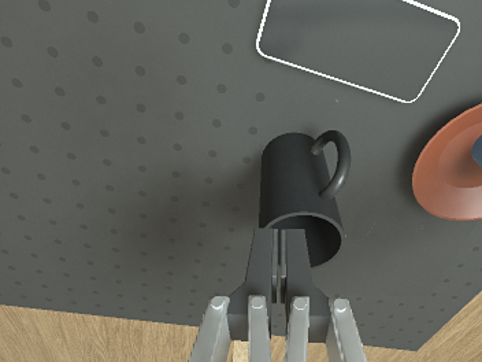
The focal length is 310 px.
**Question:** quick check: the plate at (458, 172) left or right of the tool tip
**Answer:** right

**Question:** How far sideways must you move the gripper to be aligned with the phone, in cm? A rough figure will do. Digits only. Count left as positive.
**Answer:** -6

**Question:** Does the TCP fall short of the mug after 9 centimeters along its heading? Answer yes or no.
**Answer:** no

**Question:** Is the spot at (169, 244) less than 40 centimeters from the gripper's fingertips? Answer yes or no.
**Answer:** yes

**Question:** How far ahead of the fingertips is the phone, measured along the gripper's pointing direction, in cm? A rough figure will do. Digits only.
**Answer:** 16

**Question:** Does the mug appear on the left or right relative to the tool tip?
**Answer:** right

